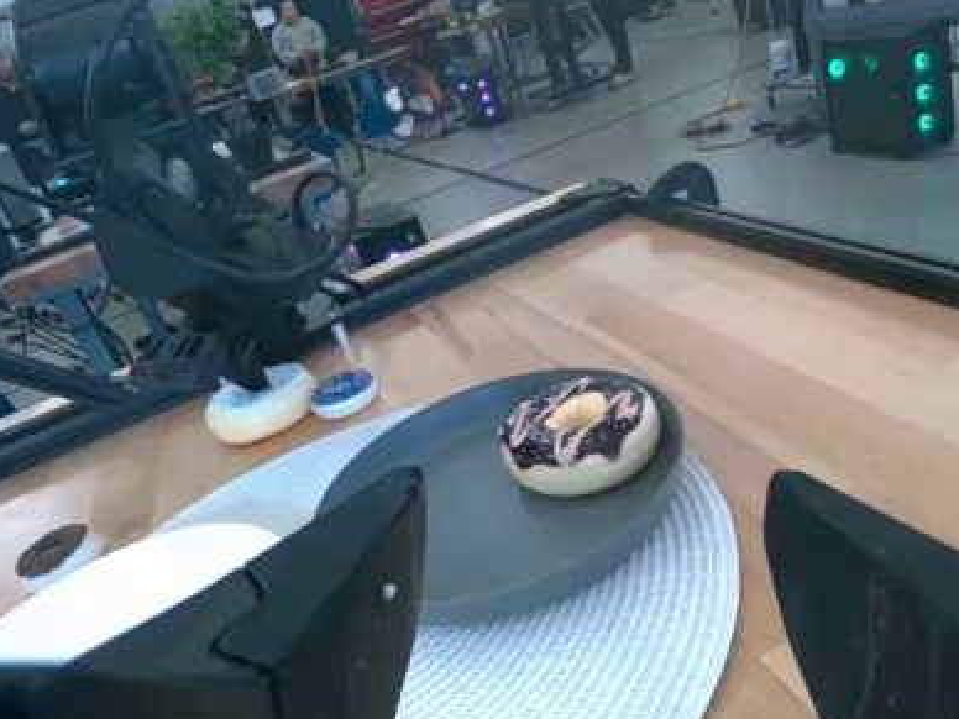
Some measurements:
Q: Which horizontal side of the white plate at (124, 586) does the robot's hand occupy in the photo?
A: right
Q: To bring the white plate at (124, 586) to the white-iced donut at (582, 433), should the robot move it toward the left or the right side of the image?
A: right
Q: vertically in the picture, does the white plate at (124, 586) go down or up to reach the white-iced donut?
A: up
